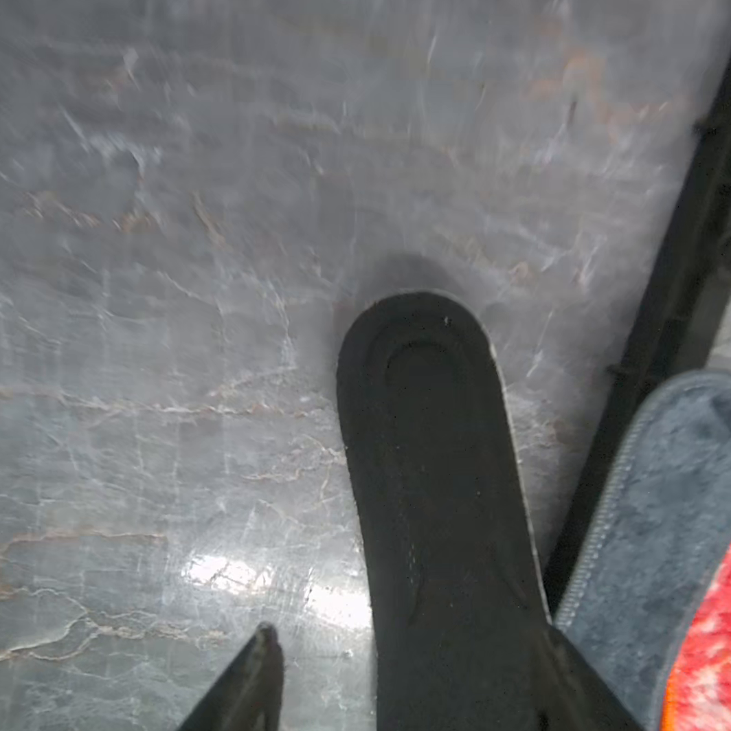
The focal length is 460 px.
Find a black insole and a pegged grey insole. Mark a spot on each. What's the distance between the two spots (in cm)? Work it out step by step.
Black insole: at (424, 423), depth: about 18.0 cm
Pegged grey insole: at (694, 452), depth: about 17.0 cm
Offset across the image: about 10.0 cm
Depth offset = 18.0 - 17.0 = 1.0 cm
Straight-line distance = sqrt(offset across the image^2 + depth offset^2) = sqrt(10.0^2 + 1.0^2) = 10.0 cm
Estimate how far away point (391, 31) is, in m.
0.181
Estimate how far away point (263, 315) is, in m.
0.184
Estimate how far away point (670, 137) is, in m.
0.201
